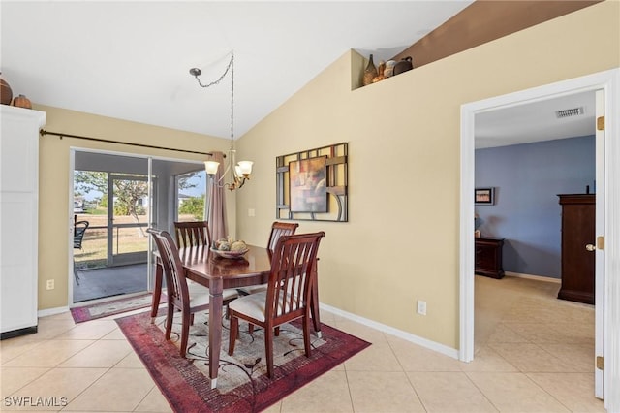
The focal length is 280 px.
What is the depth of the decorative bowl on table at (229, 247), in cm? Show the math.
Endpoints: (210, 249), (248, 249)
Real span ≈ 35.9 cm
Span in the image = 248 - 210 = 38 px
Distance from the camera = focal length · real span / span in the image = 280 · 35.9 / 38 = 264.5 cm
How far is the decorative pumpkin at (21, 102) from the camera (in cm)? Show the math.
Endpoints: (12, 100), (31, 103)
Real span ≈ 19.1 cm
Span in the image = √((31 - 12)² + (103 - 100)²) = 19 px
Distance from the camera = focal length · real span / span in the image = 280 · 19.1 / 19 = 281.5 cm
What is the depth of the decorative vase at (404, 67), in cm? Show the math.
Endpoints: (392, 75), (411, 57)
Real span ≈ 26.6 cm
Span in the image = √((411 - 392)² + (75 - 57)²) = 26 px
Distance from the camera = focal length · real span / span in the image = 280 · 26.6 / 26 = 286.5 cm
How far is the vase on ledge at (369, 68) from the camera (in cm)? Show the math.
Endpoints: (373, 55), (363, 85)
Real span ≈ 34.7 cm
Span in the image = √((373 - 363)² + (85 - 55)²) = 32 px
Distance from the camera = focal length · real span / span in the image = 280 · 34.7 / 32 = 303.6 cm
